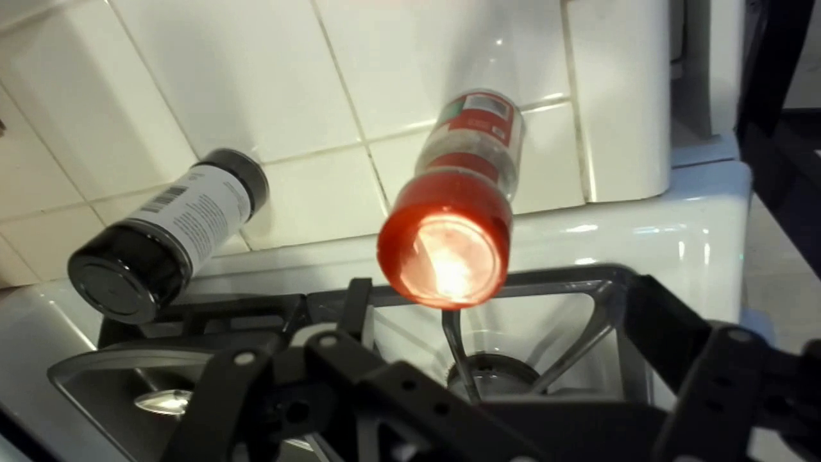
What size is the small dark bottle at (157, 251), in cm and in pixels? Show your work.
Physical span ≈ 11.5 cm
Opposite edges: (90, 304), (261, 172)
Span in pixels = √((261 - 90)² + (304 - 172)²) = 216 px
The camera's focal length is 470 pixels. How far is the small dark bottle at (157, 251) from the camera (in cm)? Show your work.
Depth = focal length · physical span / span in pixels = 470 · 11.5 / 216 = 25.0 cm
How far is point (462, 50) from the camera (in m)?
0.228
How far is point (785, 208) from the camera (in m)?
0.770
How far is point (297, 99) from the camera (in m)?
0.261
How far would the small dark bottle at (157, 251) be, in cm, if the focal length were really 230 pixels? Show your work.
Depth = focal length · physical span / span in pixels = 230 · 11.5 / 216 = 12.2 cm
